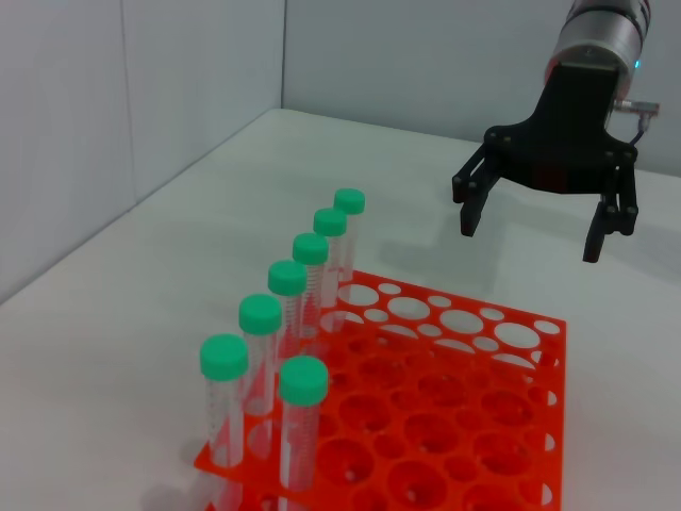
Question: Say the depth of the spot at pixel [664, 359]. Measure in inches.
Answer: Around 20.0 inches

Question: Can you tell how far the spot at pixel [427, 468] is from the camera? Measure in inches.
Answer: Around 12.8 inches

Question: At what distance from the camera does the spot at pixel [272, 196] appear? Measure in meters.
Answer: Around 0.686 meters

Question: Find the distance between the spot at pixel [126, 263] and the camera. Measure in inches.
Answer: Around 21.5 inches

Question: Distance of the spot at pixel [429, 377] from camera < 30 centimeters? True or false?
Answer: False

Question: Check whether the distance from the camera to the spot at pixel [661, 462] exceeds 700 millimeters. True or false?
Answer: False

